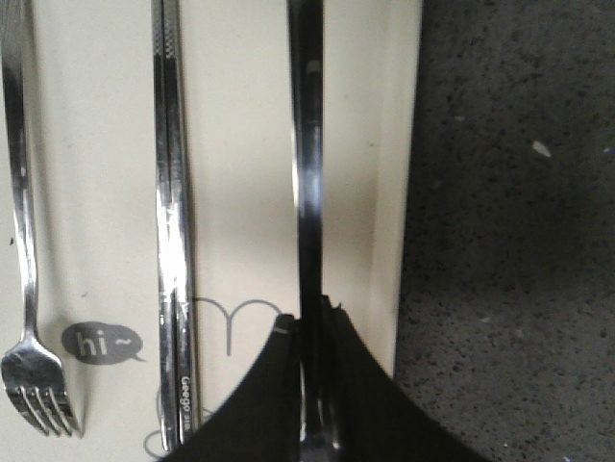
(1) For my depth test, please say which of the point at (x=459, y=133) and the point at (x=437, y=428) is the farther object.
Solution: The point at (x=459, y=133).
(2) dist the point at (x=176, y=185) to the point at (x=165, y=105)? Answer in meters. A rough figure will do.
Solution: 0.03 m.
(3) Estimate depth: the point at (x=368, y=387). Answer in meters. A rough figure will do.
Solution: 0.08 m.
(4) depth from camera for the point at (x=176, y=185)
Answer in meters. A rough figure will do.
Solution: 0.17 m.
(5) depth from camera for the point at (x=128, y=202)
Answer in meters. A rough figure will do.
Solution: 0.18 m.
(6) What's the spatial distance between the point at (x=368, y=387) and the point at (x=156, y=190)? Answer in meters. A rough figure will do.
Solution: 0.12 m.
